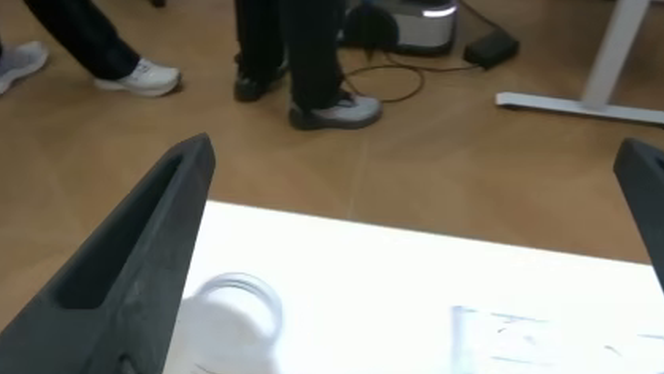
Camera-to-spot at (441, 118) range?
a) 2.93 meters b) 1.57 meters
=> b
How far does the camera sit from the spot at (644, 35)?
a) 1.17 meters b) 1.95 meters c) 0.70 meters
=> b
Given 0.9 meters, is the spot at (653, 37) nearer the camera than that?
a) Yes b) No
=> b
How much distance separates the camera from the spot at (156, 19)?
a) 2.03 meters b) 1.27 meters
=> a
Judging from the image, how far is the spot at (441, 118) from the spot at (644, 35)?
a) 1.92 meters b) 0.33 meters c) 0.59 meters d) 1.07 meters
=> d
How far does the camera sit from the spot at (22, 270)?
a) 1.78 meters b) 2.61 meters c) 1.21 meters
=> c
